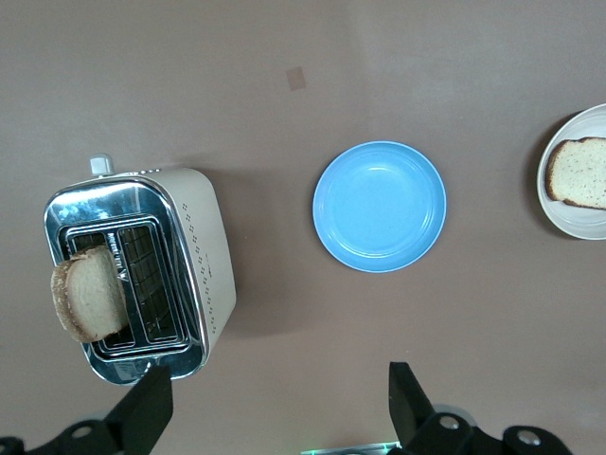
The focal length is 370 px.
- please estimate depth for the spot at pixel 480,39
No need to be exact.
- 51 centimetres.
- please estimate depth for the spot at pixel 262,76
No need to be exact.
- 53 centimetres.
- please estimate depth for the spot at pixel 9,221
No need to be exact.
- 59 centimetres.
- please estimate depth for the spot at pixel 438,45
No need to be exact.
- 52 centimetres.
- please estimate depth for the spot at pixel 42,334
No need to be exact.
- 63 centimetres.
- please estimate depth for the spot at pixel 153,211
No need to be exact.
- 39 centimetres.
